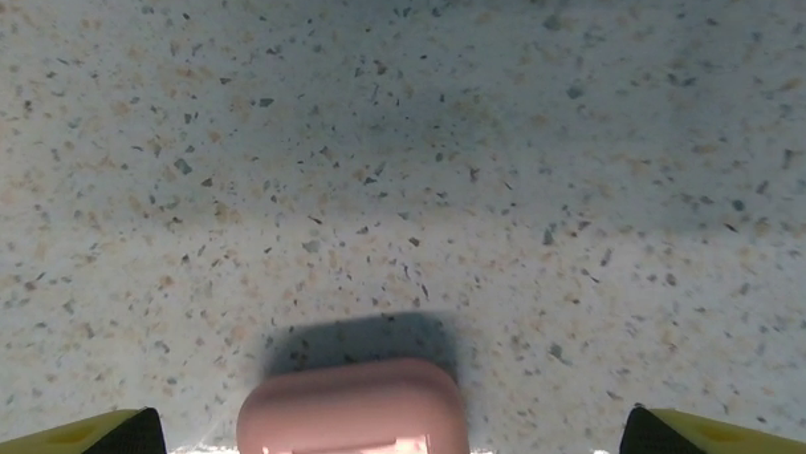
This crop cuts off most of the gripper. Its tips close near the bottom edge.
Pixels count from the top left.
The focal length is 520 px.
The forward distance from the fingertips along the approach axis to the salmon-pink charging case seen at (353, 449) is 2 cm.
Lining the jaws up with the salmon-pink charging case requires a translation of 1 cm to the left and 3 cm down.
